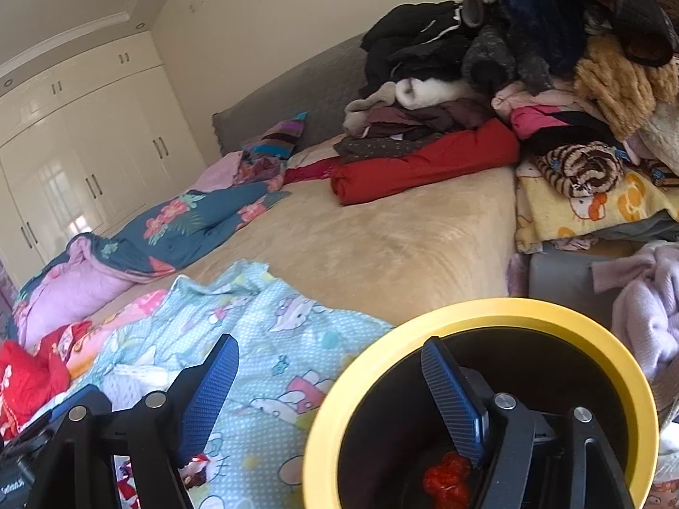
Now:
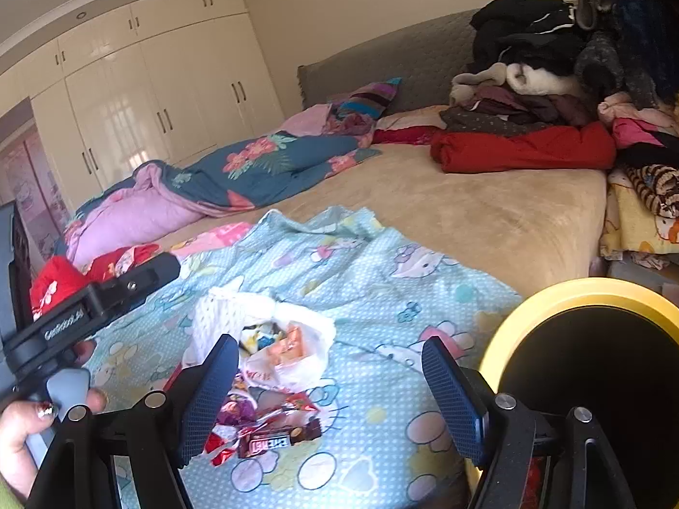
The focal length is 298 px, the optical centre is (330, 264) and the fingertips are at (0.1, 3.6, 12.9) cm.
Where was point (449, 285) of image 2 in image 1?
[316, 333]
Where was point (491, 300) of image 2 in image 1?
[355, 342]
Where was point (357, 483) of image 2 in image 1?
out of view
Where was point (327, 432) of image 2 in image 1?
[215, 478]
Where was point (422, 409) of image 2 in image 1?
[291, 454]
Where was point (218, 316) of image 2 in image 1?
[119, 391]
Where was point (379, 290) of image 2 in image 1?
[259, 346]
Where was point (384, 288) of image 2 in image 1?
[262, 343]
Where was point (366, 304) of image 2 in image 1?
[248, 360]
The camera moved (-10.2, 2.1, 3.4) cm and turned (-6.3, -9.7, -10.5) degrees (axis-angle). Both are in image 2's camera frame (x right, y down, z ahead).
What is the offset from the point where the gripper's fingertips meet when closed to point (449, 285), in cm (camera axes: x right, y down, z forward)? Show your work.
Match in image 1: (316, 333)
Lens distortion: too large to triangulate
Depth by eye ≈ 31.4 cm
Right of the camera ≈ 13.3 cm
Down from the camera ≈ 2.3 cm
From the fingertips = (right, down, depth) − fingertips = (13.3, 2.3, 31.4) − (0.1, 3.6, 12.9) = (13.2, -1.3, 18.5) cm
Between the fingers? no
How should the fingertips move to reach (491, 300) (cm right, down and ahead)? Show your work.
Match in image 1: (355, 342)
Lens distortion: too large to triangulate
Depth by eye ≈ 28.1 cm
Right of the camera ≈ 17.1 cm
Down from the camera ≈ 3.8 cm
From the fingertips = (right, down, depth) − fingertips = (17.1, 3.8, 28.1) − (0.1, 3.6, 12.9) = (17.0, 0.2, 15.2) cm
Between the fingers? no
